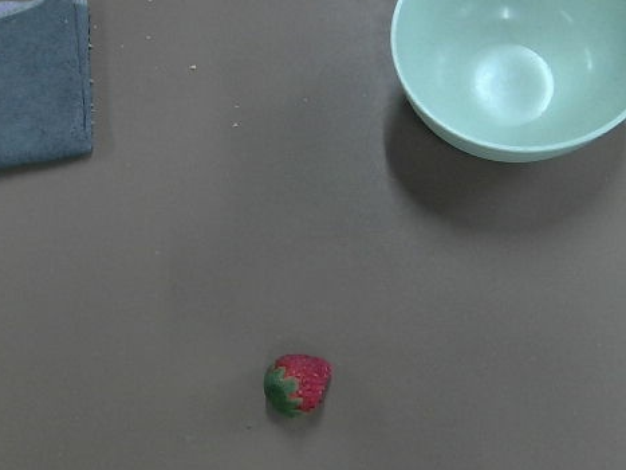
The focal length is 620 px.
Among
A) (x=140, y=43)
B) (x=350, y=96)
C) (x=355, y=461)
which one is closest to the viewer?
(x=355, y=461)

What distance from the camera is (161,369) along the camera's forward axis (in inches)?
13.79

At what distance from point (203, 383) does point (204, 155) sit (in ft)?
0.455

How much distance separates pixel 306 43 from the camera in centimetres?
39.8

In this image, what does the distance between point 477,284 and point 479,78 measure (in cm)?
12.0

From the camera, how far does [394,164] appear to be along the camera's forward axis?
1.201ft

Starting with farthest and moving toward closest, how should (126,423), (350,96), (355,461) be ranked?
(350,96) → (126,423) → (355,461)

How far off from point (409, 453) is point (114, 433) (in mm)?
163

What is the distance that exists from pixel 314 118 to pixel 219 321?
0.135m

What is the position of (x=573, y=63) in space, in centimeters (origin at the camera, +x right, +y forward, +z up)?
(14.6, 35.2, 9.6)

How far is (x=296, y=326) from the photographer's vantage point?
34.6cm

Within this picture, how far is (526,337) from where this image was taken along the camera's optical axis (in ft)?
1.075

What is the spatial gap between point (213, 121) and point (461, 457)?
0.797 ft

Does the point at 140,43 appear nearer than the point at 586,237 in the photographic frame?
No

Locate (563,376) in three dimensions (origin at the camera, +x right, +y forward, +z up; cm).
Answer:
(12.9, 32.0, -7.3)

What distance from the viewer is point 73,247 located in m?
0.380

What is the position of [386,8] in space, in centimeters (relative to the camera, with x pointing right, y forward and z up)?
(4.7, 39.7, 14.4)

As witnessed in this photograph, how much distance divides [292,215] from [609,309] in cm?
17.9

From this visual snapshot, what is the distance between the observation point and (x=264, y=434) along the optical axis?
0.332 meters

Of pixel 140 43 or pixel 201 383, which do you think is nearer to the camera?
pixel 201 383

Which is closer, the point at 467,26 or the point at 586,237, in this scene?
the point at 586,237

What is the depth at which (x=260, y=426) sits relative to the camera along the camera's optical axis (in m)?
0.334

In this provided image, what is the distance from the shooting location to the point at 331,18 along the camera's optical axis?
15.78 inches
